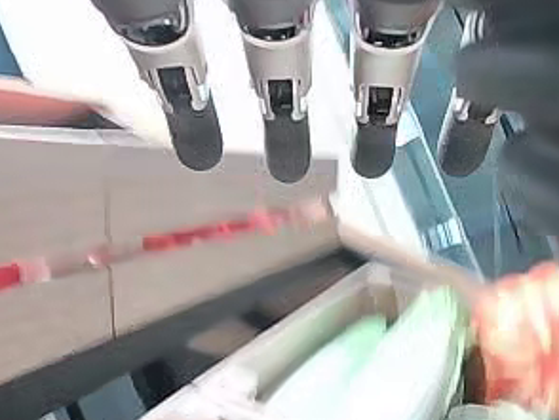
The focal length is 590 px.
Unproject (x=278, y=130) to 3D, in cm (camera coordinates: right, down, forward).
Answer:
(0.0, -2.2, 17.4)

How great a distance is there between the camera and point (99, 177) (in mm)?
375

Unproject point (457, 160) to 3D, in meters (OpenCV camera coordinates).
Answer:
(0.054, -0.015, 0.183)

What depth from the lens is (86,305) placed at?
360 mm

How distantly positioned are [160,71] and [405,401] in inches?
14.61

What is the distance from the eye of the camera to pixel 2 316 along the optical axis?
308mm

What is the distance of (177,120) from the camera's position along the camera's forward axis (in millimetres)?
164

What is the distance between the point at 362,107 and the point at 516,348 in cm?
52.8

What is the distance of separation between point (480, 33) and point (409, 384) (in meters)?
0.44

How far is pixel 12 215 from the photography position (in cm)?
31.5

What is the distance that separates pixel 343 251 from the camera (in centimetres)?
84.6

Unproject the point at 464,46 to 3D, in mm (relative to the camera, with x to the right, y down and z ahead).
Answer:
(24, -21, 79)

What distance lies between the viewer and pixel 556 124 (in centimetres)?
6.6

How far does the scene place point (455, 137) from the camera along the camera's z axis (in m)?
0.18

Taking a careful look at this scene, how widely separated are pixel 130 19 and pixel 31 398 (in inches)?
10.48

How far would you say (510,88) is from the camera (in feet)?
0.23
